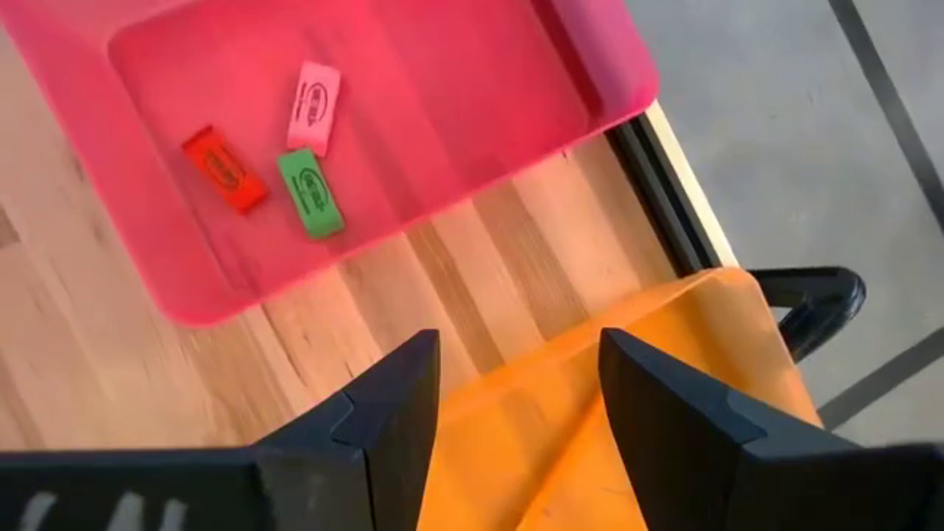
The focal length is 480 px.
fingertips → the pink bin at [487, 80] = 22.7 cm
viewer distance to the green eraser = 26.4 cm
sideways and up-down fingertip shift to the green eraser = Left by 11.1 cm, up by 1.4 cm
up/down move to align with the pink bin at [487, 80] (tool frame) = Up by 6.0 cm
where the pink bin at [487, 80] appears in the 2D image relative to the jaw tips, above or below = Above
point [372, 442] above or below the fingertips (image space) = Below
